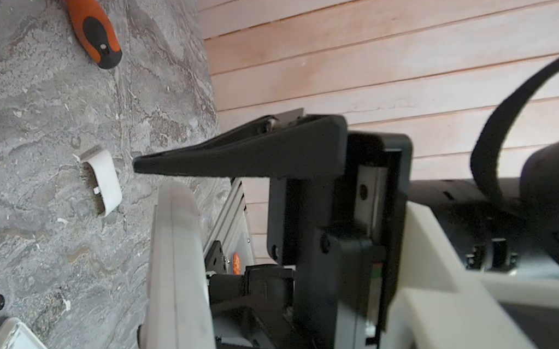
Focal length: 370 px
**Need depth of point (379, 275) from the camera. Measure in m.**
Roughly 0.159 metres.

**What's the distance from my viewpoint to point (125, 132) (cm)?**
Roughly 37.3 centimetres.

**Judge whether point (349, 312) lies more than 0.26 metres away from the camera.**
No.

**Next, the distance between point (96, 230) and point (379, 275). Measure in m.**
Roughly 0.255 metres.

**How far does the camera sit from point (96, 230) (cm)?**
Roughly 30.9 centimetres.

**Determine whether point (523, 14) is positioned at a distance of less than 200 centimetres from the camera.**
Yes.

